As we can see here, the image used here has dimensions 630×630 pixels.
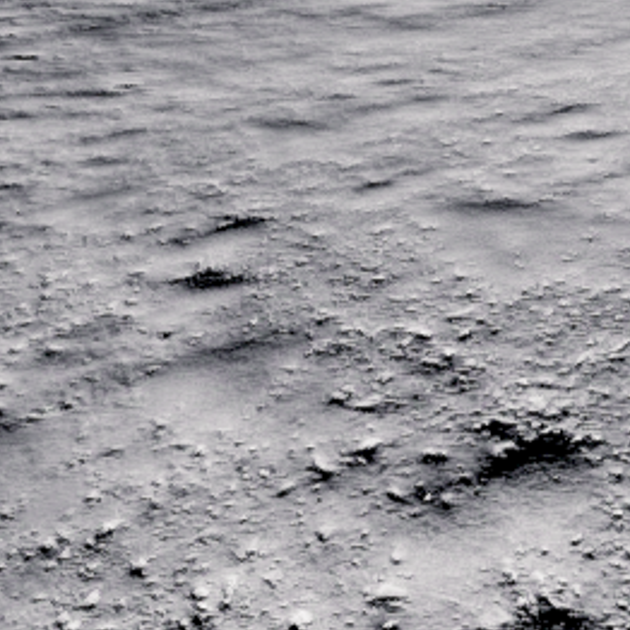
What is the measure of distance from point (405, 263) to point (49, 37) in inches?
545

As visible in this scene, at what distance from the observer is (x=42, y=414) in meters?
5.19

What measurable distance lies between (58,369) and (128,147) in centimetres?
508

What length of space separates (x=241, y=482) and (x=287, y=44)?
456 inches

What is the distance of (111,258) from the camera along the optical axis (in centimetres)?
717

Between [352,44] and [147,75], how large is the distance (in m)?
3.56

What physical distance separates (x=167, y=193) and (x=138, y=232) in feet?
3.16

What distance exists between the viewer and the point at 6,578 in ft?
13.3

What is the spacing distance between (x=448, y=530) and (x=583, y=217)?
3.27 metres

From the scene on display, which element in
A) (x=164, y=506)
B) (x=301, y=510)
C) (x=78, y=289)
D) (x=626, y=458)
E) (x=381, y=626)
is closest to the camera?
(x=381, y=626)

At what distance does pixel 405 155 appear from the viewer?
8.05 metres

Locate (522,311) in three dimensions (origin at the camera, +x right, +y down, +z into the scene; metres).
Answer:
(1.38, -0.03, 4.94)

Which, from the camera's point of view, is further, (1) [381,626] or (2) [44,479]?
(2) [44,479]

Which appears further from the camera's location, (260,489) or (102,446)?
(102,446)

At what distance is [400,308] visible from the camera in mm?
5323

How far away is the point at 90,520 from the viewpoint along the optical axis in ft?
14.0

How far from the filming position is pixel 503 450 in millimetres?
3902

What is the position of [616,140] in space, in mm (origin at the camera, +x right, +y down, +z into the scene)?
(3030, -1749, 7205)

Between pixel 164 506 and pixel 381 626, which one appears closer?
pixel 381 626

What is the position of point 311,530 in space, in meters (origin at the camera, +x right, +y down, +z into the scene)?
(0.01, 0.99, 3.81)

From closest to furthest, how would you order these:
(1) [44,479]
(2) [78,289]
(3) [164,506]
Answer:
(3) [164,506] < (1) [44,479] < (2) [78,289]

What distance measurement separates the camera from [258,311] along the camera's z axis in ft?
18.9

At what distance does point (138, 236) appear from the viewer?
750cm
